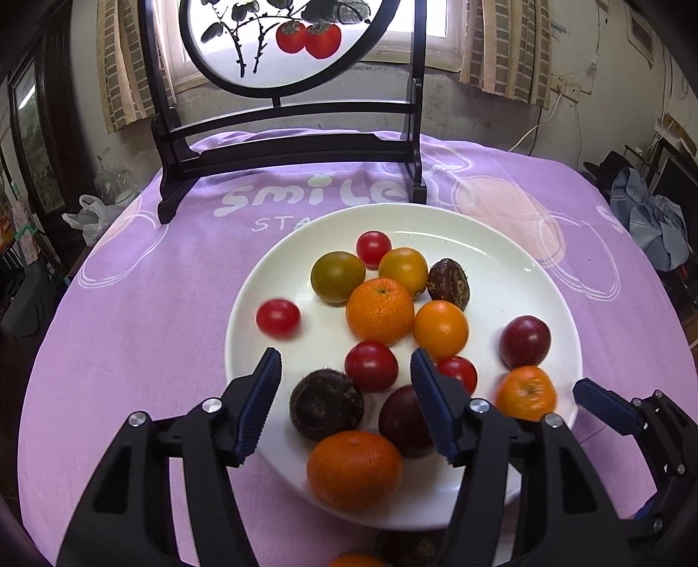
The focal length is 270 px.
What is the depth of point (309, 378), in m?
0.144
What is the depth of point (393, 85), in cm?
70.5
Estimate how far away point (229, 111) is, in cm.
75.8
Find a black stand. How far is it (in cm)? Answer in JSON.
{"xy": [288, 144], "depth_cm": 31.3}
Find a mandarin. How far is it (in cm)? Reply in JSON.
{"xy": [527, 393], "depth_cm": 12.1}
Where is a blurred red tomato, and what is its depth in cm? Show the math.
Position in the image: (278, 317)
Opposite edges: (256, 313), (300, 323)
Size in the image = sqrt((300 - 256)^2 + (323 - 313)^2) = 45 px
Actual size ≈ 3.1 cm
Depth = focal length * actual size / size in the image = 270 * 3.1 / 45 = 18.6 cm
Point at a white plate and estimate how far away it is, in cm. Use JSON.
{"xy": [502, 244], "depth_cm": 21.5}
